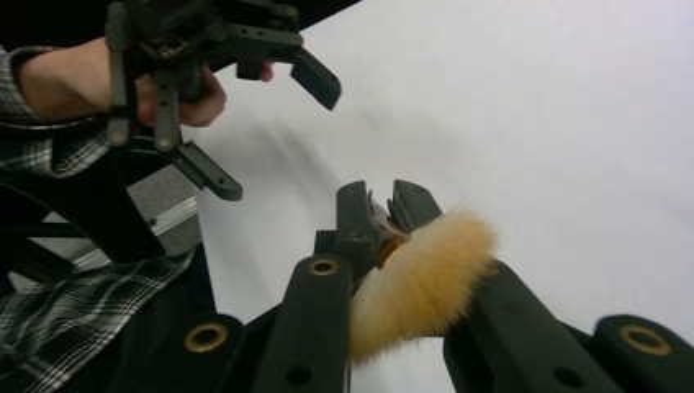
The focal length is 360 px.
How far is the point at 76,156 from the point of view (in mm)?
294

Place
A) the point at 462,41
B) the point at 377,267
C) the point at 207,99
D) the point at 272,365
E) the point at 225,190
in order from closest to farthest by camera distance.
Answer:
the point at 272,365
the point at 377,267
the point at 225,190
the point at 207,99
the point at 462,41

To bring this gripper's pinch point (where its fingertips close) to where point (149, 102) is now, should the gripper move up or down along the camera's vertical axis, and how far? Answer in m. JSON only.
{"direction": "up", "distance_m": 0.060}

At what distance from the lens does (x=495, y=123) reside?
0.945 feet

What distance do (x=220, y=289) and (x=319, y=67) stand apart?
0.173m

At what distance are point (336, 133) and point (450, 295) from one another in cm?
28.4

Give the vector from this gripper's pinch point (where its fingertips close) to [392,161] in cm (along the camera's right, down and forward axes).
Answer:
(2.9, -3.5, 18.3)

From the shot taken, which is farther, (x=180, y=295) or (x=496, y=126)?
(x=180, y=295)

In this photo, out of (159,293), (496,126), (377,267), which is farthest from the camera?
(159,293)

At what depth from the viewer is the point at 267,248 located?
0.904 feet

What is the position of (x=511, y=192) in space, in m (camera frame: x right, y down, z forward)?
(0.113, -0.003, 0.244)

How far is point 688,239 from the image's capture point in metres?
0.194

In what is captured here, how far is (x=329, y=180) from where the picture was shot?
0.992 feet

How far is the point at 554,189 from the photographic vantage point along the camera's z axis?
236mm

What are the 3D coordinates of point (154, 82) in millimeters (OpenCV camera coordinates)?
(-107, -63, 197)

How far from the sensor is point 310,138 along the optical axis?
345mm

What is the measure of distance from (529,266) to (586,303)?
0.033 m

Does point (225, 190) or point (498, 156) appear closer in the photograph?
point (225, 190)

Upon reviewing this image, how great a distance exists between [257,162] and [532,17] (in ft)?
1.038

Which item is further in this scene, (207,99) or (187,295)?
(187,295)

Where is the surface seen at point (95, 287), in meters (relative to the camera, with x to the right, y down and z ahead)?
(-0.224, 0.082, 0.316)

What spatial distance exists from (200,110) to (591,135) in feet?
0.912

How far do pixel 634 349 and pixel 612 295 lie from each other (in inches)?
6.60

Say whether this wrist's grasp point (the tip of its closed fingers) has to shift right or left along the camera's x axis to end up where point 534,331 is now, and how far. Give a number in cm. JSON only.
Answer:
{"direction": "right", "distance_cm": 2.1}

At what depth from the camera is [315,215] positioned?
0.928ft

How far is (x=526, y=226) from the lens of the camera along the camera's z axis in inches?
8.88

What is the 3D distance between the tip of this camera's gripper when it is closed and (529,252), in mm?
147
